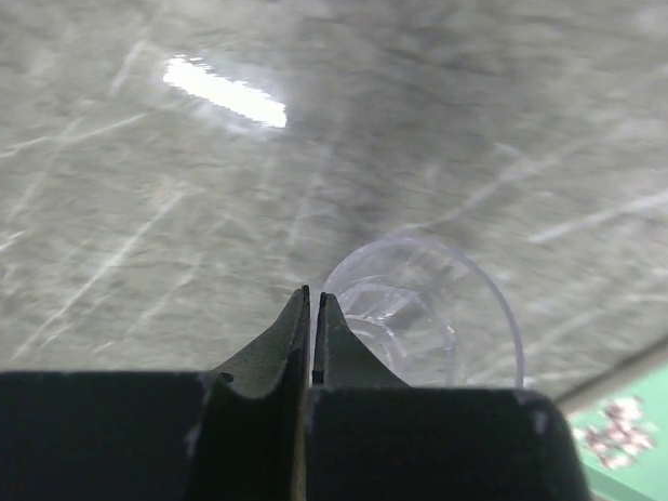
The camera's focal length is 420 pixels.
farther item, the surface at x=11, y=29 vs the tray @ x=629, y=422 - the tray @ x=629, y=422
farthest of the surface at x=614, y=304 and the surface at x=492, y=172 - the surface at x=614, y=304
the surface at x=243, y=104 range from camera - 0.184m
